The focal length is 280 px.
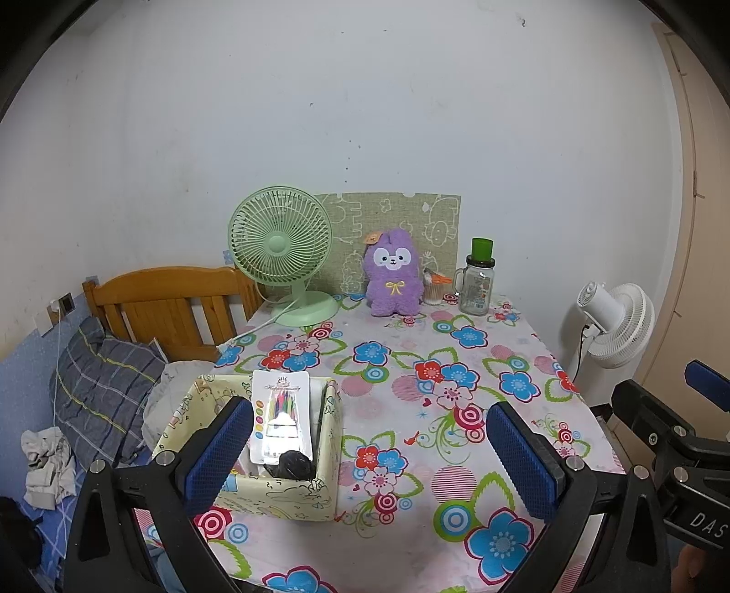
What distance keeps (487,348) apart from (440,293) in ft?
0.748

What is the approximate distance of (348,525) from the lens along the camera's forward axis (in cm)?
25.3

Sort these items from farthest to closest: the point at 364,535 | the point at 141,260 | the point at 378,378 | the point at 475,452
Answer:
1. the point at 141,260
2. the point at 378,378
3. the point at 475,452
4. the point at 364,535

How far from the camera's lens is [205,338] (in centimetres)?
89.2

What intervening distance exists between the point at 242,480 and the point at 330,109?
769 mm

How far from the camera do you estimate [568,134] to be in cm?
53.2

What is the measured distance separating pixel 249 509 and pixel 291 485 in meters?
0.099

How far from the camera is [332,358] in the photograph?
537mm

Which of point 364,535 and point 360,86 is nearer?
point 364,535

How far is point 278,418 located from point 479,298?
54.3cm

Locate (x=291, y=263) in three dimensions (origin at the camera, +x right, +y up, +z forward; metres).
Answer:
(-0.155, 0.112, 0.549)

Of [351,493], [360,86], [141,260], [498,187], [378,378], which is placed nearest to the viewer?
[351,493]

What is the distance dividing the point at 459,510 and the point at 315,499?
0.555 feet

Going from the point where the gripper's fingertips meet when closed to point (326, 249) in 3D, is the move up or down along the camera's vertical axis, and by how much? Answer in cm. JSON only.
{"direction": "up", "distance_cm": 17.9}

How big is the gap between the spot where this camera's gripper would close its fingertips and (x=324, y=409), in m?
0.184

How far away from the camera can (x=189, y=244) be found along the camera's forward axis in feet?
2.416

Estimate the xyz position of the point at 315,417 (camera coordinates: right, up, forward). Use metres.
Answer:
(-0.063, -0.119, 0.321)

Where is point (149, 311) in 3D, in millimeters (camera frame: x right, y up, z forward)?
(-820, 28, 822)

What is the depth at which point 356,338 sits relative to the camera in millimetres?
597

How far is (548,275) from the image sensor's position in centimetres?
75.3

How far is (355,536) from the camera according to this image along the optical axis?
0.240 meters

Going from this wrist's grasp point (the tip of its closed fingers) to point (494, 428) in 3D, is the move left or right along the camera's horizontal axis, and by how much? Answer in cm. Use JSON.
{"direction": "right", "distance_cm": 5.2}

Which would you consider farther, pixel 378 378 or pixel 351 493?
pixel 378 378

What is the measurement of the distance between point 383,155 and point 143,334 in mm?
1094

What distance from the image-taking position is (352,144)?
24.15 inches

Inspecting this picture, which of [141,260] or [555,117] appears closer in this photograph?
[555,117]

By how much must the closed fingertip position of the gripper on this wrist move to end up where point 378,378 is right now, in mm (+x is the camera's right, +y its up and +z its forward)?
(18, -68, 351)
